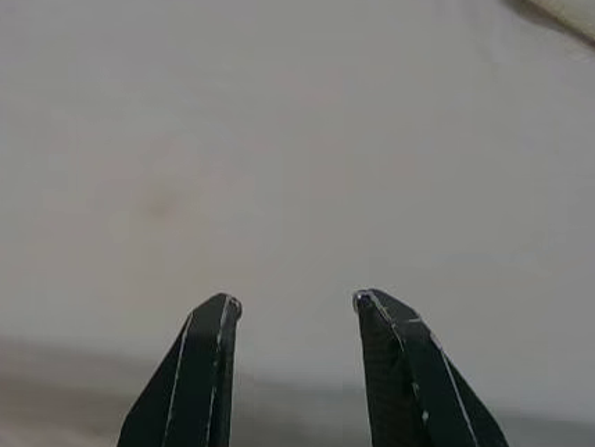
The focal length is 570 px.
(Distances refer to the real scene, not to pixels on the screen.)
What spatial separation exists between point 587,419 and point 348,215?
0.198m

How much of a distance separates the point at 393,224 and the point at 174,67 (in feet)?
0.807

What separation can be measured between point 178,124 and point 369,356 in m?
0.401

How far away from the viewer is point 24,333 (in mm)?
399

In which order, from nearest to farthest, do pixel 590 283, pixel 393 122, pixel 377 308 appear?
pixel 377 308 < pixel 590 283 < pixel 393 122

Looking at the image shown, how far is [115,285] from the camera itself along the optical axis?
1.327 feet

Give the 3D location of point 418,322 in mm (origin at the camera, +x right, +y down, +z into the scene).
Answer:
(19, 16, 92)

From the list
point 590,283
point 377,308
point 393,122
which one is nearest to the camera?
point 377,308

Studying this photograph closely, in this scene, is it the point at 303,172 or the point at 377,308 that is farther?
the point at 303,172

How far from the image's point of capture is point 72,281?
0.407 m

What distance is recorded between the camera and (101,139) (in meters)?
0.466

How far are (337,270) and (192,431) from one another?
33.5cm

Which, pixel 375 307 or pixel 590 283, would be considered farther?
pixel 590 283

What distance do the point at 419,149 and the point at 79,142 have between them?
0.279 m

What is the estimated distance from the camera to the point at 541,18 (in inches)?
20.81

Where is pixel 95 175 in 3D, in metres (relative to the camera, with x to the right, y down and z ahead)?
(-0.164, -0.039, 0.449)

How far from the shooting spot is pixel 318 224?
1.388 feet

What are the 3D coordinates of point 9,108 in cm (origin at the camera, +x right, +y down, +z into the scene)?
(-25.6, -10.2, 48.5)

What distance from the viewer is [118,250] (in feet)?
1.368

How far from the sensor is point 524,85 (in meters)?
0.488

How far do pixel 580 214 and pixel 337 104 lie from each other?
0.202 m

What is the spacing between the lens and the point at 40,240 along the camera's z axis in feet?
1.384

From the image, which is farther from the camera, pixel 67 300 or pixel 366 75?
pixel 366 75
